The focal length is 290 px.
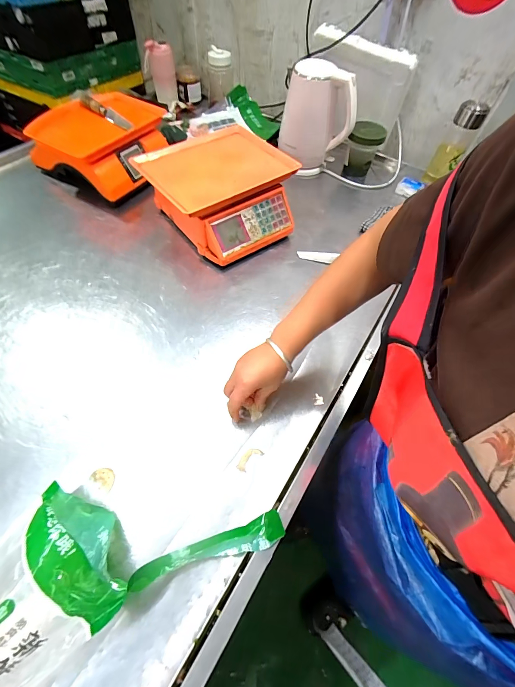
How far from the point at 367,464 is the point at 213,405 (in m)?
0.245

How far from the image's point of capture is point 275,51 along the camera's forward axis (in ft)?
2.952

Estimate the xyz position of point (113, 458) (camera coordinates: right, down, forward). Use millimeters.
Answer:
(-214, 170, 435)

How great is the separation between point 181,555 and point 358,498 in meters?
0.262

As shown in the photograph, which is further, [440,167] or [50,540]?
[440,167]

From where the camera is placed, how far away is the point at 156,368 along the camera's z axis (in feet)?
1.650

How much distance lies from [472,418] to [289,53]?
1192 mm

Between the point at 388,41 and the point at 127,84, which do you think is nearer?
the point at 388,41

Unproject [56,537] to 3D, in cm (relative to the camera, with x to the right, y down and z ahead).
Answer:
(-20.8, 20.1, 30.3)

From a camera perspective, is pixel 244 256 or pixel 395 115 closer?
pixel 244 256

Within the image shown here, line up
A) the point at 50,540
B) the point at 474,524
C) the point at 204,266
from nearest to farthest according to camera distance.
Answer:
the point at 474,524, the point at 50,540, the point at 204,266

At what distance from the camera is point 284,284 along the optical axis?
0.626 m

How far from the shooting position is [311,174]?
0.842m

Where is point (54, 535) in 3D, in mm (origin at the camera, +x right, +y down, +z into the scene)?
(-211, 199, 304)

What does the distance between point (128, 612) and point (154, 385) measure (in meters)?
0.285

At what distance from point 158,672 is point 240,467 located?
0.714 feet

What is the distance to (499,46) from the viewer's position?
2.025 ft

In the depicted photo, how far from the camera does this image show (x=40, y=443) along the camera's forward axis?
0.430 m

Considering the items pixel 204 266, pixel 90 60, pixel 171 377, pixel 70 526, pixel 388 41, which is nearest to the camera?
pixel 70 526

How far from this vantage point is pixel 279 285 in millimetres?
625

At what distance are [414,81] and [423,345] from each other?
84.3cm

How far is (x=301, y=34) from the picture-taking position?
85.0 cm

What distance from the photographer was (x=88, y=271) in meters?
0.622
